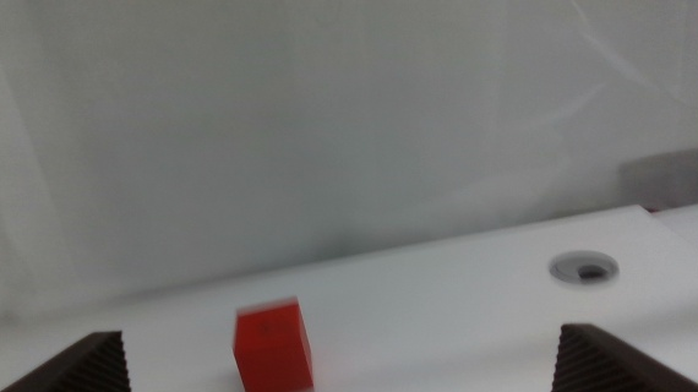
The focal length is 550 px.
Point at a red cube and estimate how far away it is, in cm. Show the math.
Position in the image: (276, 350)
Opposite edges: (235, 360), (307, 342)
Size in the image = sqrt((307 - 235)^2 + (360 - 342)^2) = 74 px
True size ≈ 5.3 cm
Depth = focal length * true size / size in the image = 550 * 5.3 / 74 = 39.4 cm
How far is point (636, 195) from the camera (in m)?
0.627
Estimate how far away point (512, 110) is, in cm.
57.1
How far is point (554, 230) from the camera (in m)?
0.574
